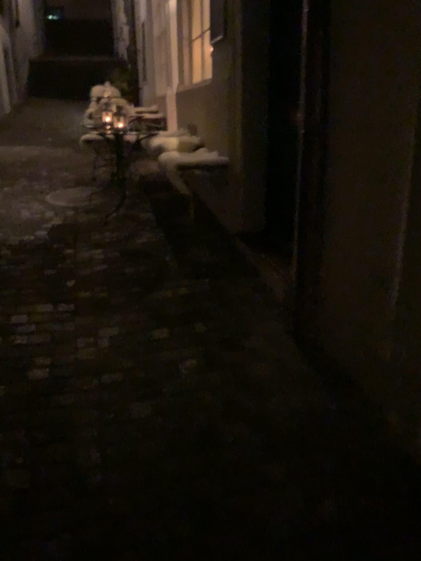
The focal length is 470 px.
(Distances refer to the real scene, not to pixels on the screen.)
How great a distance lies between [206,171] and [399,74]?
8.33 ft

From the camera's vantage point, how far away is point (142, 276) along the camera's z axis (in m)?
3.07

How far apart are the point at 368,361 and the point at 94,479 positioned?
43.3 inches

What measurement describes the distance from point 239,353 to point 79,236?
6.81 feet

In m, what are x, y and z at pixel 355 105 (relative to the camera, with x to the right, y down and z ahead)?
(0.53, -0.62, 1.74)

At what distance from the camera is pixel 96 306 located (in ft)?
8.88

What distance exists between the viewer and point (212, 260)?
3215mm

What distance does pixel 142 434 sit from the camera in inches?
70.2

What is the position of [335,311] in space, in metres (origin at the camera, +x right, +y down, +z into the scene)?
(0.55, 0.16, 2.06)

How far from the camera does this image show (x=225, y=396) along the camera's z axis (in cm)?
196

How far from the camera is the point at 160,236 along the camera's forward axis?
3711 mm

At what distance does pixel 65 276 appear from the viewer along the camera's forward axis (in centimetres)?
309

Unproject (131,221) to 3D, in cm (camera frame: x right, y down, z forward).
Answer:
(-68, -46, 410)

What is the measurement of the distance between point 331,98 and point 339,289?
30.7 inches

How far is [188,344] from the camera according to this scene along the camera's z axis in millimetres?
2316

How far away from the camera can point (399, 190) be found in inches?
60.0

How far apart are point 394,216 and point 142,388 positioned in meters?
1.22
